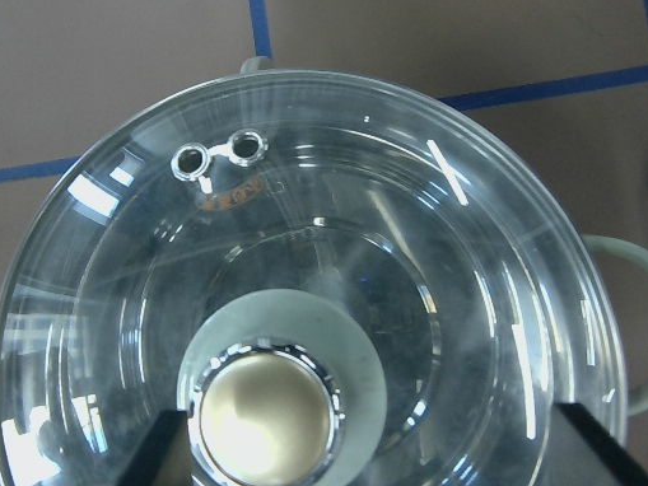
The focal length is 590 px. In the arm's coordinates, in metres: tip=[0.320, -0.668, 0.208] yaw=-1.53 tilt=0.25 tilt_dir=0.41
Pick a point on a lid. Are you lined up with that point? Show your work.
Lid: pixel (350, 322)
Going straight down, the gripper lands at: (368, 397)
Gap right in the picture ≈ -0.005 m
Gap up in the picture ≈ 0.023 m
Picture right, in the arm's axes = (cos(yaw), sin(yaw)) = (cos(-1.53), sin(-1.53)) = (0.041, -0.999)
Picture up, in the arm's axes = (-sin(yaw), cos(yaw)) = (0.999, 0.041)
Move = gap right × picture right + gap up × picture up = -0.005 × (0.041, -0.999) + 0.023 × (0.999, 0.041) = (0.023, 0.006) m
New position = tip + move = (0.320, -0.668) + (0.023, 0.006) = (0.343, -0.662) m
Distance to move = √(0.023² + 0.006²) = 0.024 m
Lined up (within 0.02 m)? 0.024 ≥ 0.02, so no
